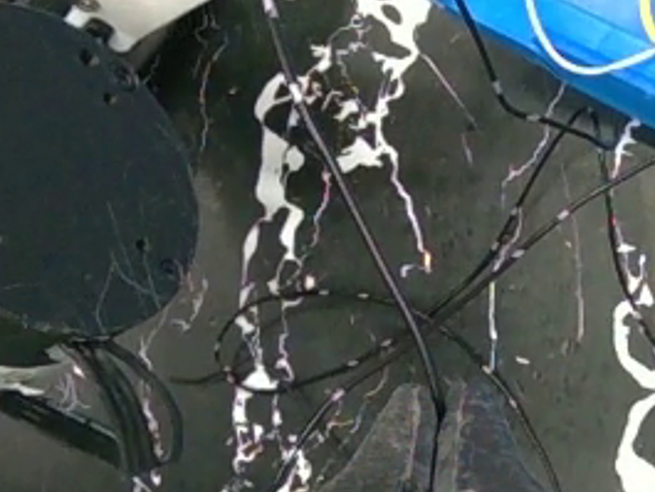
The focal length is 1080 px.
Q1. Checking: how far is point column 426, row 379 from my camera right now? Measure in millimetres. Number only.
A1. 346

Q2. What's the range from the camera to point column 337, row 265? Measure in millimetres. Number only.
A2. 365

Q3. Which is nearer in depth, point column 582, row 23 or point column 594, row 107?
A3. point column 582, row 23

